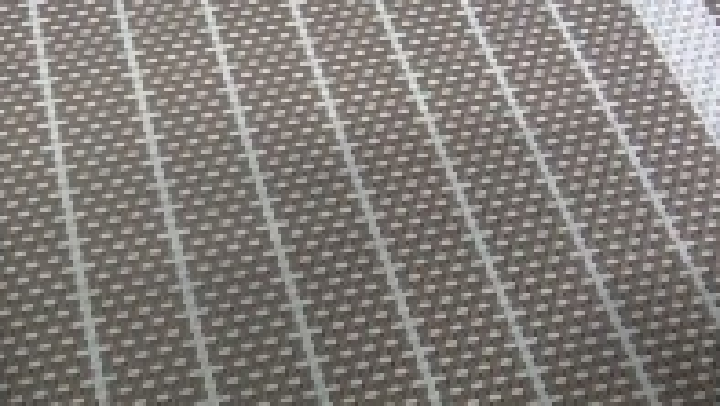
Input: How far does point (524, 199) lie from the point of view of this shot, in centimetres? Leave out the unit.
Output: 11.0
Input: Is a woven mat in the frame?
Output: yes
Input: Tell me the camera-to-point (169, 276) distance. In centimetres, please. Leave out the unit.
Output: 9.9
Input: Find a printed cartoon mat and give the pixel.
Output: not in this picture
